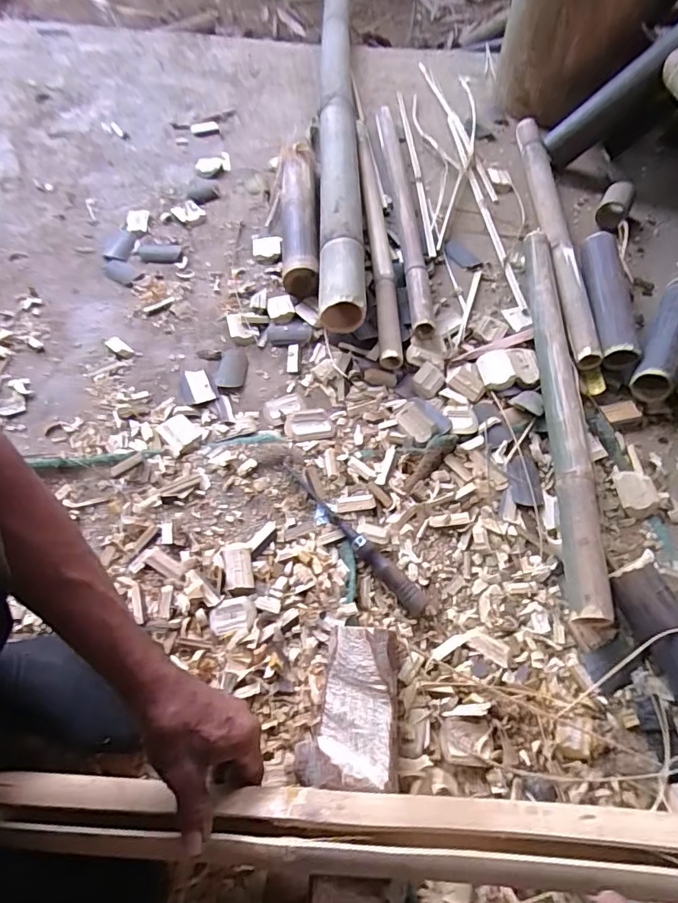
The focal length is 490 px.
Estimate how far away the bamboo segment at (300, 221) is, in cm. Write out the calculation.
Edge pixels: (297, 143), (302, 300)
True size parallel to the image plane ≈ 27.7 cm
Size in the image = √((302 - 297)² + (300 - 143)²) = 157 px
Depth = focal length · true size / size in the image = 490 · 27.7 / 157 = 86.5 cm
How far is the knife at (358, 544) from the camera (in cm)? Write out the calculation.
Edge pixels: (288, 464), (422, 617)
True size parallel to the image plane ≈ 24.5 cm
Size in the image = √((422 - 288)² + (617 - 464)²) = 203 px
Depth = focal length · true size / size in the image = 490 · 24.5 / 203 = 59.1 cm
